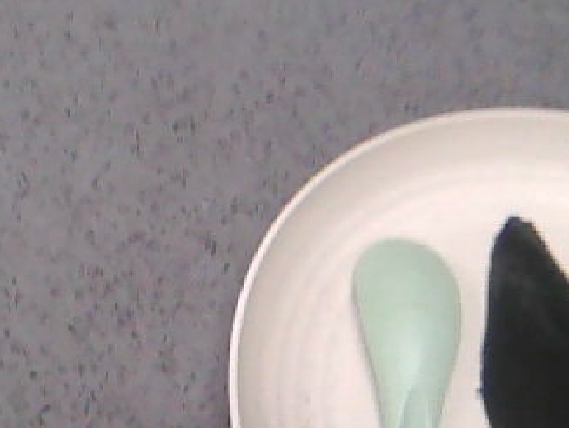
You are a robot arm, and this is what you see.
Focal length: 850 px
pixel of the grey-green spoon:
column 409, row 350
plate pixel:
column 321, row 334
